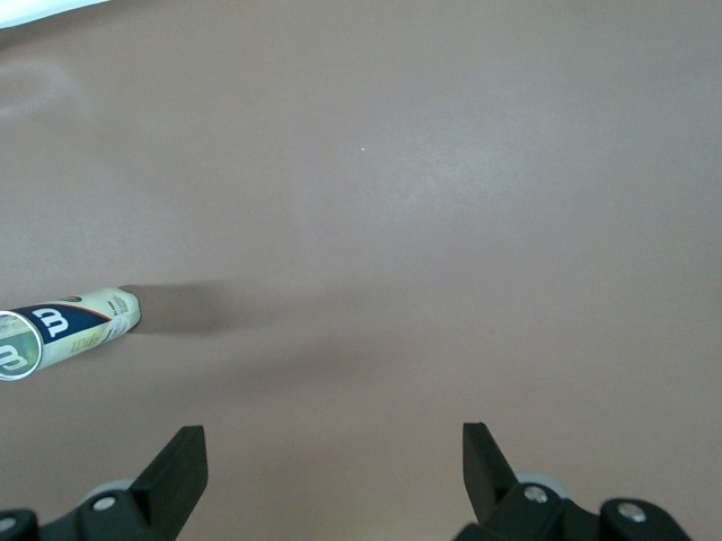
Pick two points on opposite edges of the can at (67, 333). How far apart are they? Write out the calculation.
Physical span ~ 7.2 cm
Endpoints: (60, 299), (72, 355)
Span in pixels = sqrt((72 - 60)**2 + (355 - 299)**2) = 57 px
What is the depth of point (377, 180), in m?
0.628
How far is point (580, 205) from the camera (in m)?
0.620
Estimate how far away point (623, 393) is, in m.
0.649
